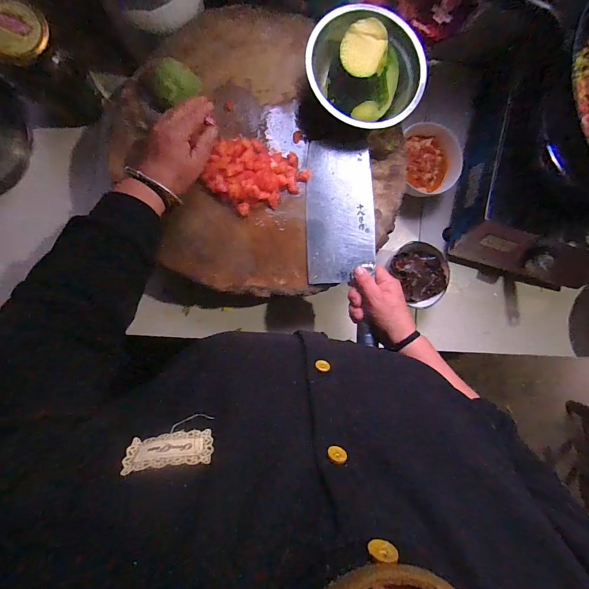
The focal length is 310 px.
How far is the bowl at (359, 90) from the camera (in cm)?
41.7
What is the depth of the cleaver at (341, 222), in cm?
46.1
